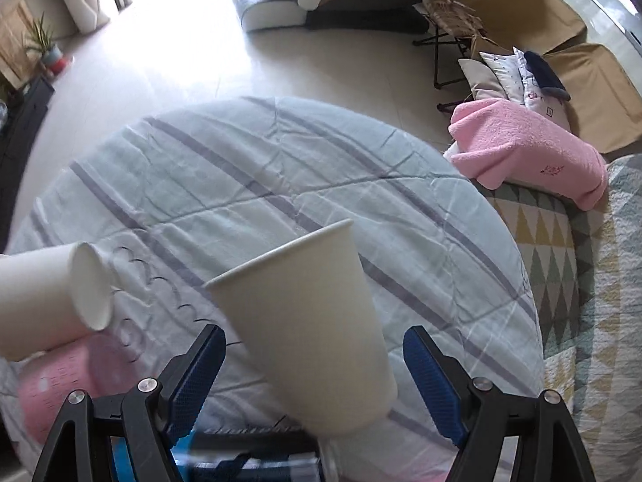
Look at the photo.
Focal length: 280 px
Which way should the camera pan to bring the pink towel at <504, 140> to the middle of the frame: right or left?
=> right
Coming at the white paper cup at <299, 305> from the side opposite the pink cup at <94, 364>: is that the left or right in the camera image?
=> right
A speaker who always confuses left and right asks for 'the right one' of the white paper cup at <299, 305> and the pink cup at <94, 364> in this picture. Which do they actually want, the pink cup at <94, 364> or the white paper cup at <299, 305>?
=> the pink cup
